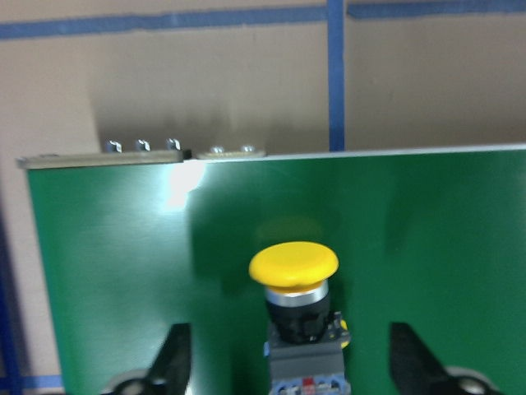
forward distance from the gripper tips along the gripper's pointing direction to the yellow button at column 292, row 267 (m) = 0.015
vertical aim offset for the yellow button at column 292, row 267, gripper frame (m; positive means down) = -0.025
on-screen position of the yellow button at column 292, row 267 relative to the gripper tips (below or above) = above
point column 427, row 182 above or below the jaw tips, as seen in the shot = above
